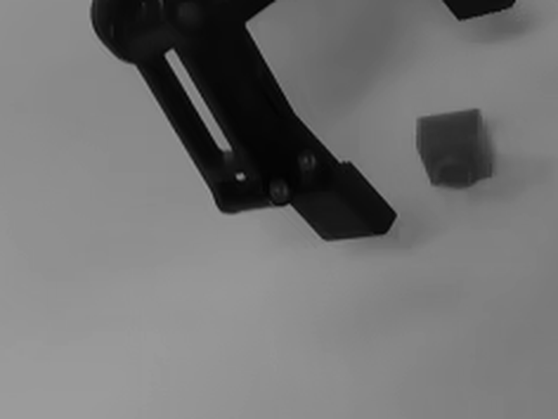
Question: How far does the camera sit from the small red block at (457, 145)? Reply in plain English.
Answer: I'd estimate 34.3 cm.

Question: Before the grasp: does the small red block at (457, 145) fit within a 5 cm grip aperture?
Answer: yes

